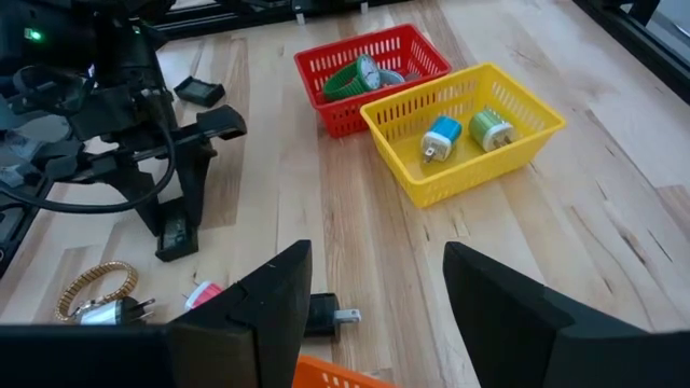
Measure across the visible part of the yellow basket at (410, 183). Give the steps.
Actual size ≈ 11.6 cm
Opposite edges: (446, 75), (489, 180)
Size in the image = √((489 - 446)² + (180 - 75)²) = 113 px
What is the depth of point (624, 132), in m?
0.360
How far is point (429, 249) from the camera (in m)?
0.306
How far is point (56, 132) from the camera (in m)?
0.468
